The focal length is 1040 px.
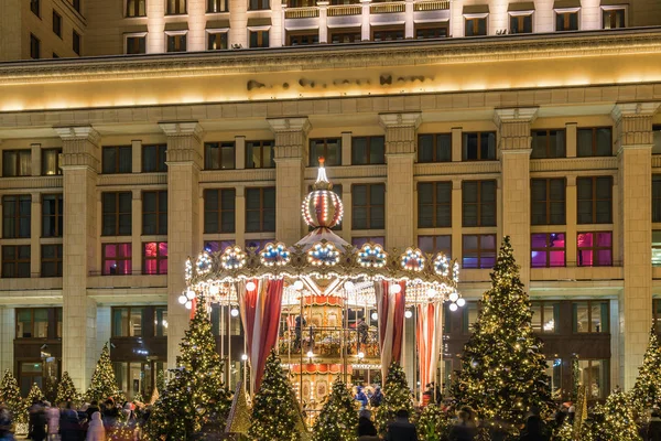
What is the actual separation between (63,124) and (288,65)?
10833 millimetres

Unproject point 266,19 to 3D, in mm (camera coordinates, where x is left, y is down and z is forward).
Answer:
(3255, -10156, 52750)

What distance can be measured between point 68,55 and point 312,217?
27110 millimetres

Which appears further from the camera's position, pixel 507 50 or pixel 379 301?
pixel 507 50

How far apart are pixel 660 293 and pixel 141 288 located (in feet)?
77.9

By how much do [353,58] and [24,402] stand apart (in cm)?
2044

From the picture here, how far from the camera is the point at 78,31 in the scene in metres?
55.1

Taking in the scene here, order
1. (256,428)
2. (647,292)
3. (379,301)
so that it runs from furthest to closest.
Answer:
(647,292), (379,301), (256,428)

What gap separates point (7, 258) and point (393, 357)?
27.6 meters

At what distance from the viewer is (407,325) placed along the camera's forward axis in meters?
48.4

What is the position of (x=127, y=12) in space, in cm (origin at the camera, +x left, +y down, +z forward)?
(1056, -1079, 5425)

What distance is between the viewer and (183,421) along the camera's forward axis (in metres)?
24.4

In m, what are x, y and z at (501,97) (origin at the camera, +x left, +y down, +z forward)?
(-7.53, -5.40, 45.88)

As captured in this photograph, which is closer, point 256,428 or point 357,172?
point 256,428

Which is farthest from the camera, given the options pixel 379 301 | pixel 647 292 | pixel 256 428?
pixel 647 292

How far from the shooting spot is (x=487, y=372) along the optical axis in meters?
23.5

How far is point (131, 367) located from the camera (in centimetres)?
5116

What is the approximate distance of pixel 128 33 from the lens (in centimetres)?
5406

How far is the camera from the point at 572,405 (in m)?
35.5

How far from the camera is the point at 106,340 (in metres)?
50.9

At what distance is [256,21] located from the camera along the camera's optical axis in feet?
173

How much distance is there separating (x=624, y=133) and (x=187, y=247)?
65.5 feet

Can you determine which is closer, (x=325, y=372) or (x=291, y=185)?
(x=325, y=372)
